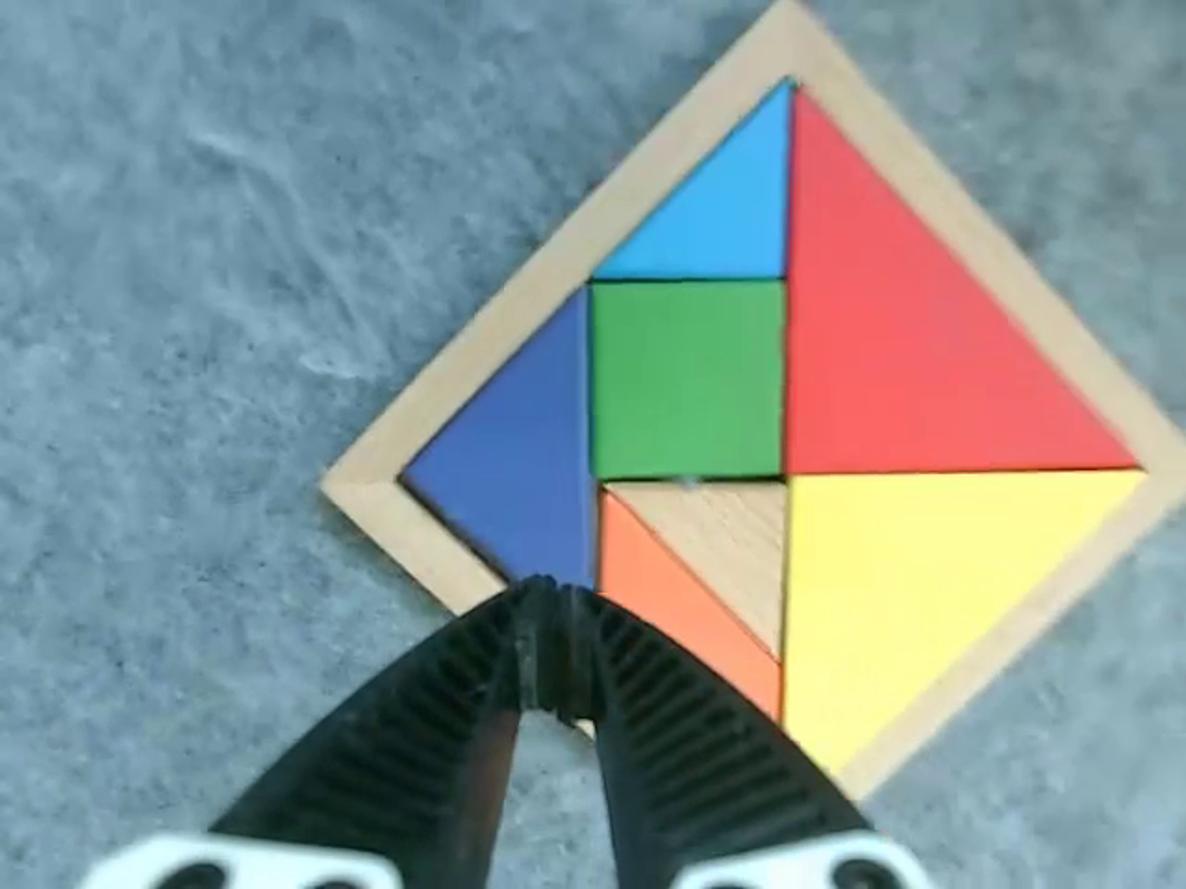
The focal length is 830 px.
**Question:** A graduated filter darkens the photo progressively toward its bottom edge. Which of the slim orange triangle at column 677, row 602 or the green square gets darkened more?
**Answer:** The slim orange triangle.

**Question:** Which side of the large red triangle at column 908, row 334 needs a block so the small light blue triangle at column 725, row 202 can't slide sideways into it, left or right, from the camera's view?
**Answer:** Left.

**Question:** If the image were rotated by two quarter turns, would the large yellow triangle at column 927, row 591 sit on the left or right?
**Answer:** Left.

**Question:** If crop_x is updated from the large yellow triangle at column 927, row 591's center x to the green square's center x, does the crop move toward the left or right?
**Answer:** Left.

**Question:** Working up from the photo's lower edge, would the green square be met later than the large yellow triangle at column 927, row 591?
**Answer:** Yes.

